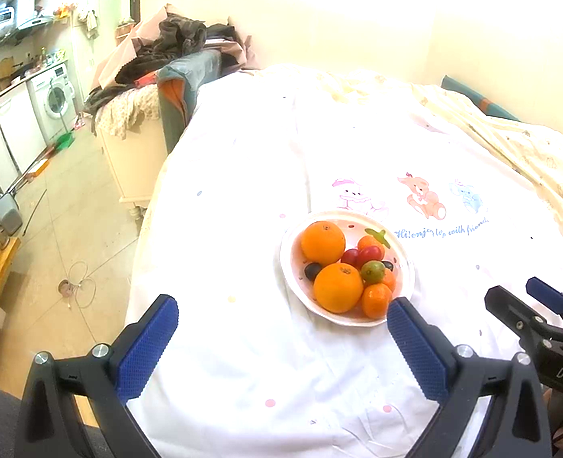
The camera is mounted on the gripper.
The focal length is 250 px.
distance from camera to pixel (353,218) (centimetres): 39.5
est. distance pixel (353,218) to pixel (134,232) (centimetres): 94.5
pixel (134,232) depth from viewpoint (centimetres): 95.2
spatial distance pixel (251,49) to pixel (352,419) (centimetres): 161.6
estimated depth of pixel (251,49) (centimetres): 117.7
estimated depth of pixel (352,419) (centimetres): 19.1
